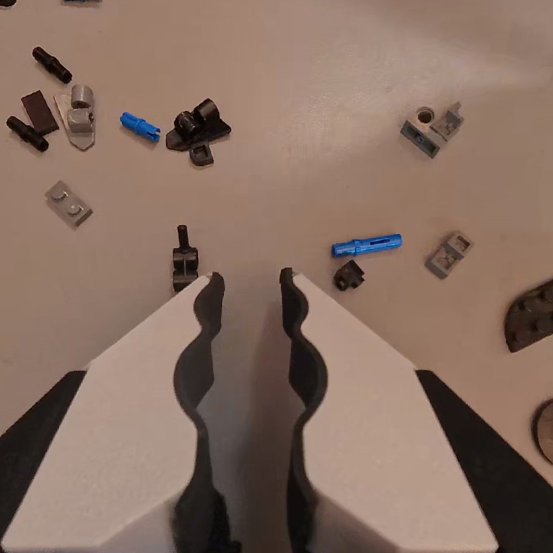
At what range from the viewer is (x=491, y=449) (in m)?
0.08

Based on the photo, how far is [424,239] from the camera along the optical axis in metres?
0.17

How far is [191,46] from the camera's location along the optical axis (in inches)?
7.57

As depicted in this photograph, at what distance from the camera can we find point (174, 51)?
0.19 meters

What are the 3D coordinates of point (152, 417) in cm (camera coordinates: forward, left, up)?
(8.0, 2.2, -2.5)

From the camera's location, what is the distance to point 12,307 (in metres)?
0.16

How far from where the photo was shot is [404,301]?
0.550 ft

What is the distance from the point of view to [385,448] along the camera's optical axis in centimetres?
7.6

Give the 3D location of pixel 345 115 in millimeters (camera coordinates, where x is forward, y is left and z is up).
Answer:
(187, -25, 58)

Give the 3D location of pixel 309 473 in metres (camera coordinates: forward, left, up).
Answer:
(0.071, -0.005, -0.031)

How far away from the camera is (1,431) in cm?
14.8

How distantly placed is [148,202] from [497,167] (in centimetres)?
12.8

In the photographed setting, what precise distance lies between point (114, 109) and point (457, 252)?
13.6 centimetres

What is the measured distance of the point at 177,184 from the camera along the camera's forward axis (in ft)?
0.58
